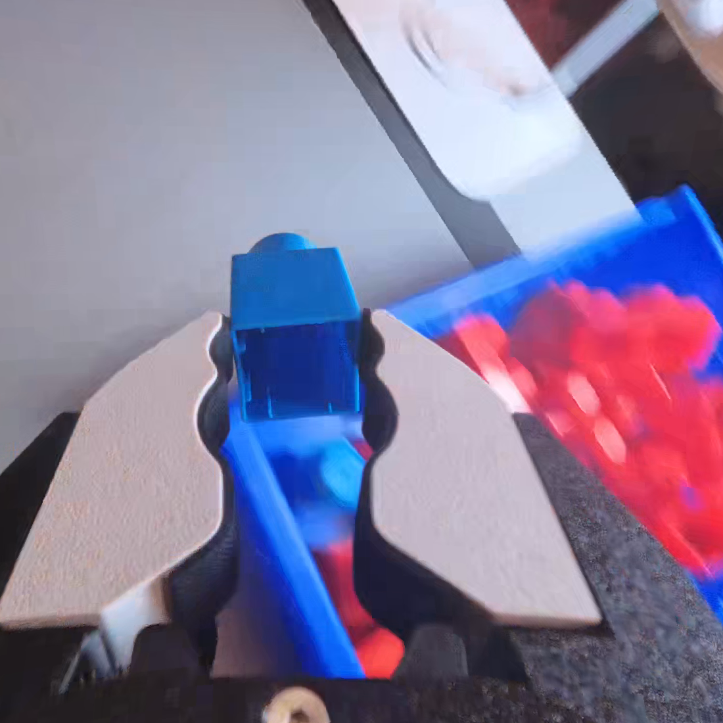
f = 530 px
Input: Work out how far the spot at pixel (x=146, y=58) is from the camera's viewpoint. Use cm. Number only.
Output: 29.4
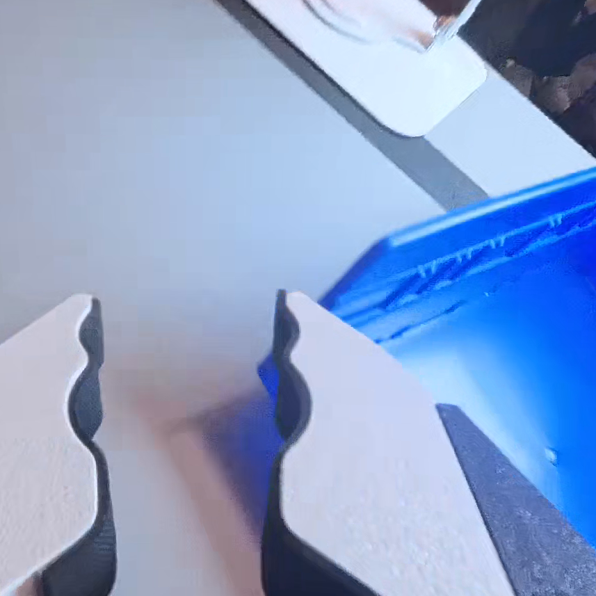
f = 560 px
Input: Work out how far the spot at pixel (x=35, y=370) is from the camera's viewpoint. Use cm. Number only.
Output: 9.2
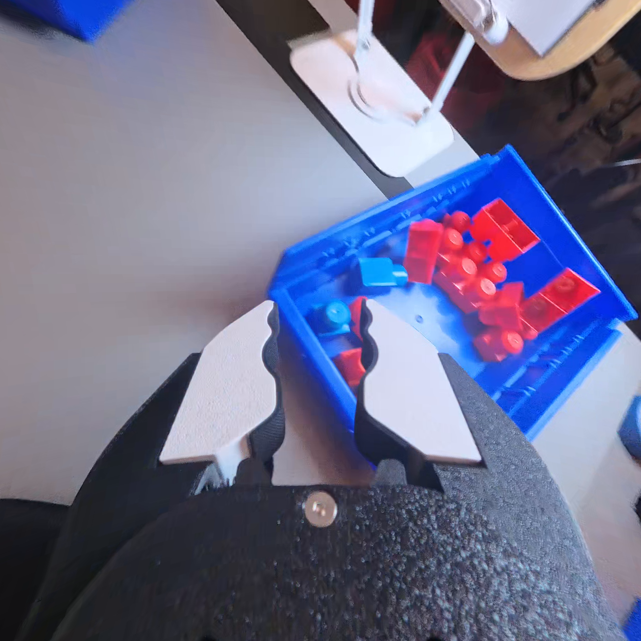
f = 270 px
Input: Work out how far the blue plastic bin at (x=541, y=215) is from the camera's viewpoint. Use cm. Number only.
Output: 28.8
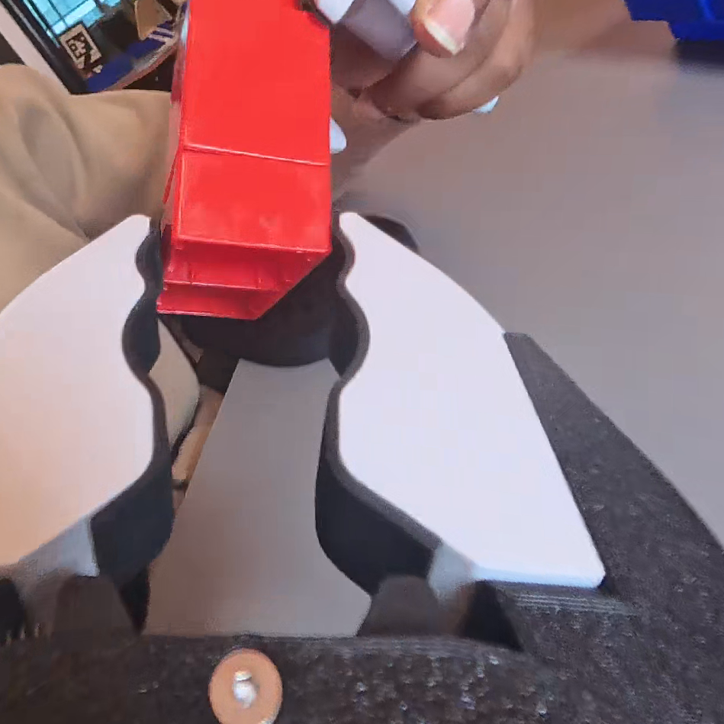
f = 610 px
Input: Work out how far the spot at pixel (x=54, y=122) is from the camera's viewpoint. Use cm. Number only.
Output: 36.3
